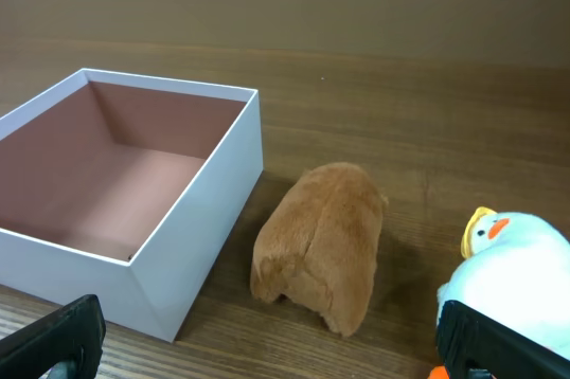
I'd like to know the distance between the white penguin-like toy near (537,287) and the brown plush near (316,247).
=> 11.2 centimeters
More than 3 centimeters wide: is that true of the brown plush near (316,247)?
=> Yes
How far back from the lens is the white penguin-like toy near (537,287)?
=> 17.0 centimeters
